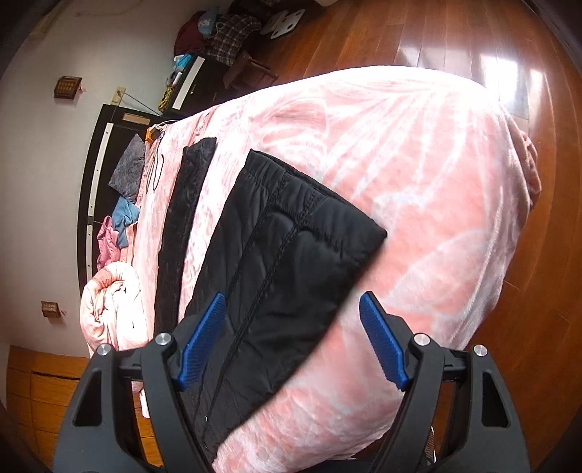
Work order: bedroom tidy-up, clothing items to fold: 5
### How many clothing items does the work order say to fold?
5 items

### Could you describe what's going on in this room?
A bed with a pink and white cover has a black, padded garment-like item spread across it, seen between the dark gripper fingers with blue pads. Some crumpled fabrics lie by the dark headboard, and small wooden fixtures are on the pale wall. The floor is shiny reddish-brown wood.

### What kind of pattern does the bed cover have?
It has a blotchy, streaky pattern in pink and white, a bit like tie-dye.

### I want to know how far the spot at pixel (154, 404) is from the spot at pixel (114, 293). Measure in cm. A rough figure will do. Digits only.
125

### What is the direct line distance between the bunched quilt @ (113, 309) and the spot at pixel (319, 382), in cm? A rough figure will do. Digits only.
114

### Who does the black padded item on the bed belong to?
I can't tell from the photo who owns it.

